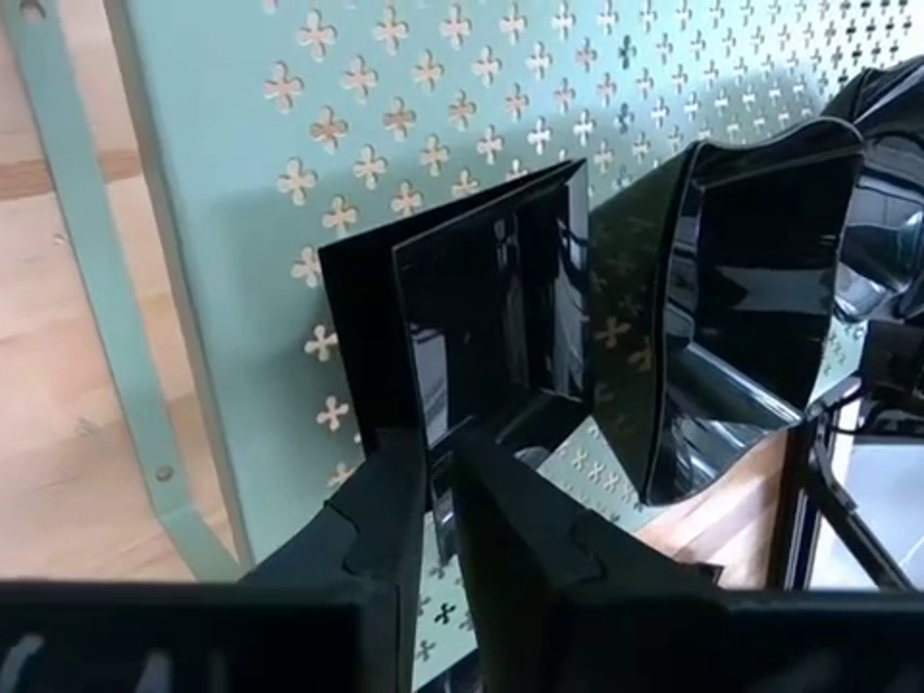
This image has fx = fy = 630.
the small square black plate at column 482, row 316 separation from fingertips - 0.037 m
